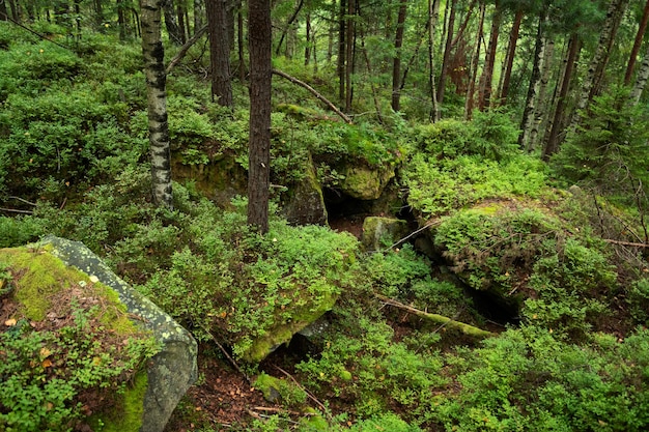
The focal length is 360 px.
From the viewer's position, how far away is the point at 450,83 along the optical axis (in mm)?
19188

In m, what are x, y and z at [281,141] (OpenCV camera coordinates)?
(-1.02, -1.78, 8.55)

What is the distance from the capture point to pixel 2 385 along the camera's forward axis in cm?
255

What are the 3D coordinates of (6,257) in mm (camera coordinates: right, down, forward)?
(-3181, 415, 3598)

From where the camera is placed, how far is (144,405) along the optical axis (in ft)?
10.7

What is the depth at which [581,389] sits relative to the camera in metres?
4.20

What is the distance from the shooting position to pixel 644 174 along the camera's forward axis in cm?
931

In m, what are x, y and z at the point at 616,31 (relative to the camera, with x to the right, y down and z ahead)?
(11.73, -7.41, 14.44)

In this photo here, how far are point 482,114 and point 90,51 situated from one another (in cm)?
1218

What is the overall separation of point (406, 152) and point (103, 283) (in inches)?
372

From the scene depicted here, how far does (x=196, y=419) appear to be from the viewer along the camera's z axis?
414cm

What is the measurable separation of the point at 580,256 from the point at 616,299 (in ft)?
3.02

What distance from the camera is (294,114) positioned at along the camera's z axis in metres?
10.2

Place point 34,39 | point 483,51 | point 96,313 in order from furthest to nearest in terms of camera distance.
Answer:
point 483,51, point 34,39, point 96,313

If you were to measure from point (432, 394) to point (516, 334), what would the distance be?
1.79 m

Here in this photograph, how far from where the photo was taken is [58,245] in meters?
3.89

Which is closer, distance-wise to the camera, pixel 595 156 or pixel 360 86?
pixel 595 156

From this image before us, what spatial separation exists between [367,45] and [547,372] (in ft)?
42.1

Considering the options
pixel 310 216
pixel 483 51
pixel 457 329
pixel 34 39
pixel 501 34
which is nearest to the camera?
pixel 457 329

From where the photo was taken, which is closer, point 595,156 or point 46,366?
point 46,366

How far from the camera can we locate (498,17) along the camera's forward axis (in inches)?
477

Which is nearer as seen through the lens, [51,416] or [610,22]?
[51,416]

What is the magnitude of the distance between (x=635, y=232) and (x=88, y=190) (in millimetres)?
10783
